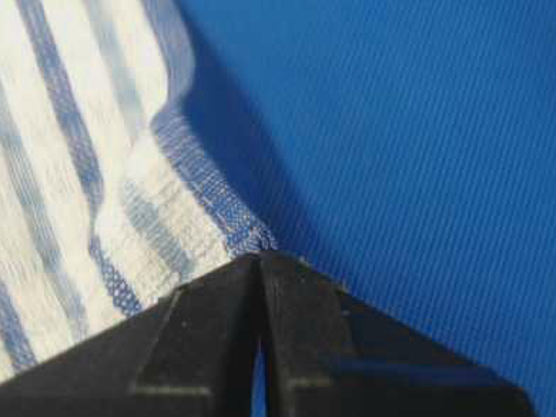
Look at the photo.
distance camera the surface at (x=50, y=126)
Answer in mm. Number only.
206

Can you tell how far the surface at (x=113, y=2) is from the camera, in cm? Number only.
21.6

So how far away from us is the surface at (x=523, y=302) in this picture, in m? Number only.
0.190

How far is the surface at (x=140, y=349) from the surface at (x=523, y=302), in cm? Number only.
11.6

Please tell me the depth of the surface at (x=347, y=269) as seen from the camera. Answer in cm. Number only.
19.2

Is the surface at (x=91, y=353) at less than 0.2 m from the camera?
yes

